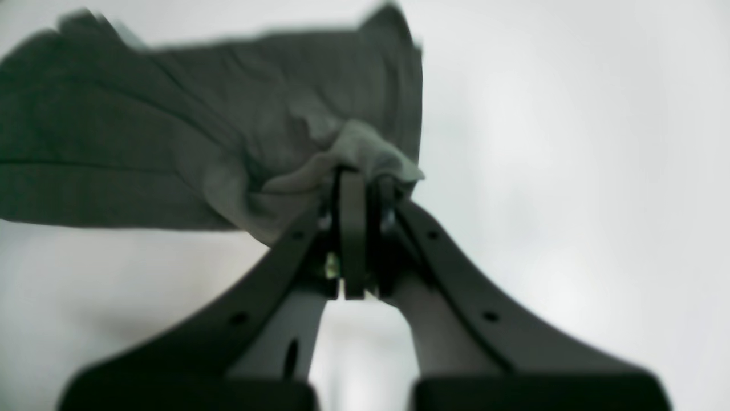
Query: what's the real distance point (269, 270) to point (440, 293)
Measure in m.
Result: Around 0.039 meters, point to point.
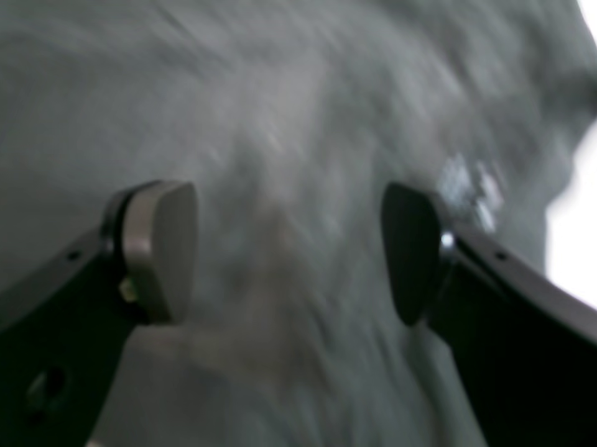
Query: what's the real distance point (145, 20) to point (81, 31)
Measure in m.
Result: Around 0.048 meters, point to point.
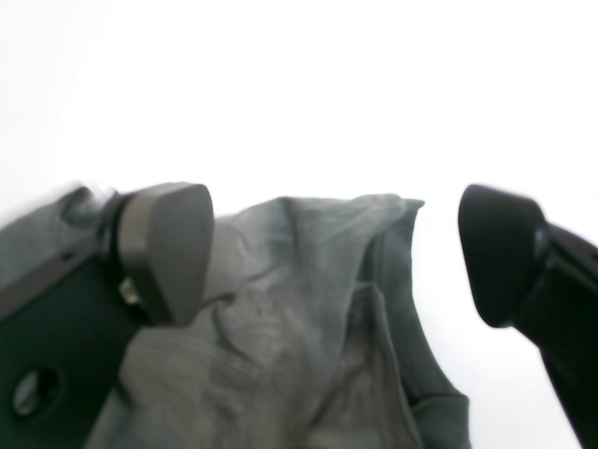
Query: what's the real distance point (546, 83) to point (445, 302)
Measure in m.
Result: Around 0.171 meters, point to point.
